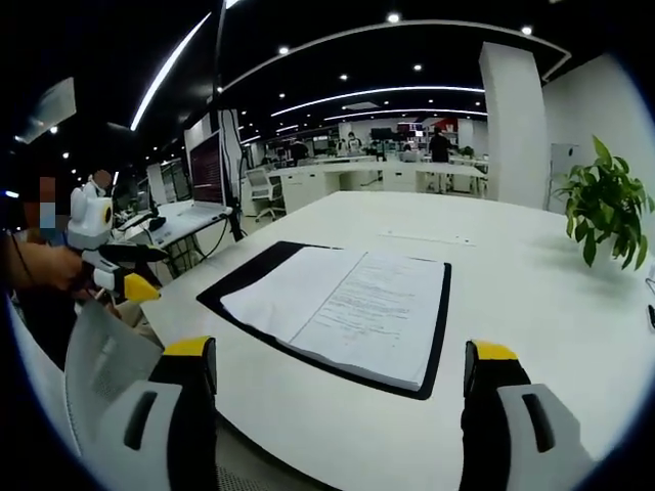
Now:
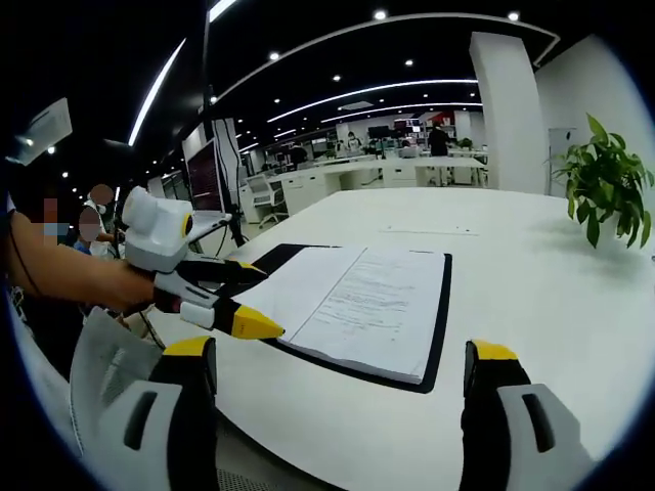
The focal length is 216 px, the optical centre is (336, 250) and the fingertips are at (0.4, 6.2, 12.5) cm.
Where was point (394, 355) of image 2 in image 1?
[394, 362]
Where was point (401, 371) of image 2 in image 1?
[401, 378]
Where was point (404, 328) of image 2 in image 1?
[404, 336]
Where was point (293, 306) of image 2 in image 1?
[293, 306]
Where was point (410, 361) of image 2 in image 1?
[410, 368]
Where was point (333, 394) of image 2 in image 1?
[332, 397]
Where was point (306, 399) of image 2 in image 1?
[306, 401]
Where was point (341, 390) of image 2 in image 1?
[340, 393]
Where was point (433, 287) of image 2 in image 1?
[433, 296]
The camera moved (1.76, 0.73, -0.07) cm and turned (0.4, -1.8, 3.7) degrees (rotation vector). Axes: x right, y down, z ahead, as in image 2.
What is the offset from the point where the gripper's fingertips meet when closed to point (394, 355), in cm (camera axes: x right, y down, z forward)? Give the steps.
Match in image 1: (394, 362)
Lens distortion: too large to triangulate
Estimated depth ≈ 22.9 cm
Right of the camera ≈ 6.9 cm
Down from the camera ≈ 12.5 cm
From the fingertips = (right, down, depth) - fingertips = (6.9, 12.5, 22.9) - (0.4, 6.2, 12.5) = (6.5, 6.3, 10.4) cm
Is that point where the fingertips would close? no
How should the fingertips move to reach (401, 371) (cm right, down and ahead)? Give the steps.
Match in image 1: (401, 378)
Lens distortion: too large to triangulate
Estimated depth ≈ 20.6 cm
Right of the camera ≈ 7.3 cm
Down from the camera ≈ 13.6 cm
From the fingertips = (right, down, depth) - fingertips = (7.3, 13.6, 20.6) - (0.4, 6.2, 12.5) = (6.9, 7.4, 8.1) cm
Is that point where the fingertips would close? no
